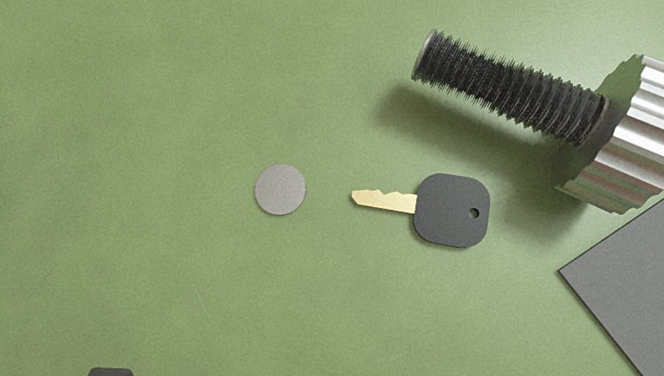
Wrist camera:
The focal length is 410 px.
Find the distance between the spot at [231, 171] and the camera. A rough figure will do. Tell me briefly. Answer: It's 17 cm away.
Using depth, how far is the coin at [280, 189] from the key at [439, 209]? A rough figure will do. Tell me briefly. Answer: They're about 6 cm apart.
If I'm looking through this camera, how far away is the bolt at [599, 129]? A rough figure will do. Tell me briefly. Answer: That's 13 cm.
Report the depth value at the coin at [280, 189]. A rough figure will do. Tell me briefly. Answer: Somewhere near 17 cm.
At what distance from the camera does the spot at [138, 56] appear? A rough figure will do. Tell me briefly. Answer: Looks like 19 cm.
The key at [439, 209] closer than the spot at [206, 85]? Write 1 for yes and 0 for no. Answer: 1
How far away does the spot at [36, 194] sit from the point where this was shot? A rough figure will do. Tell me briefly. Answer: The spot at [36, 194] sits about 18 cm away.
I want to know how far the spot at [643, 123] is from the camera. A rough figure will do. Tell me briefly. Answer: Around 11 cm.
